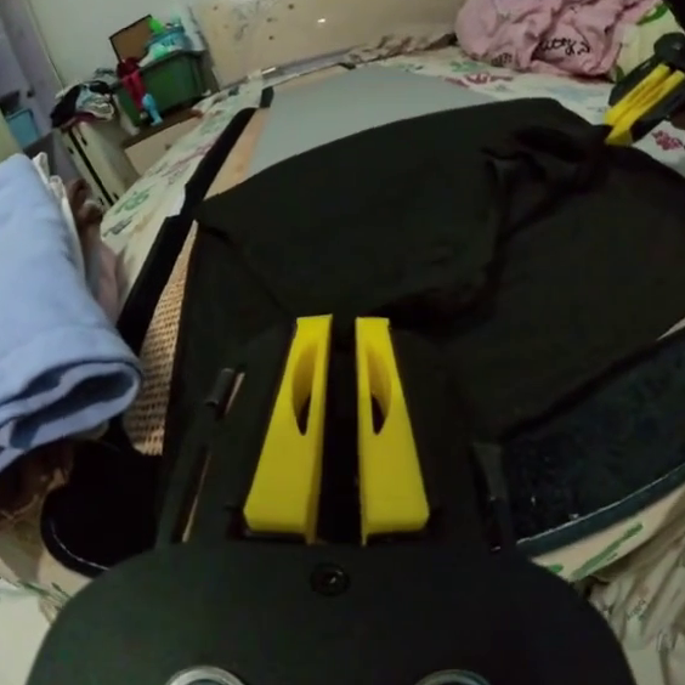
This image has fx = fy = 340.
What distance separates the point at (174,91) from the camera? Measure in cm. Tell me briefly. The camera is 150 centimeters from the point at (174,91).
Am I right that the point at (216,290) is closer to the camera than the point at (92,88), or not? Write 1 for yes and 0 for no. 1
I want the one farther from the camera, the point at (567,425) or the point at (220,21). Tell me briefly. I think the point at (220,21).
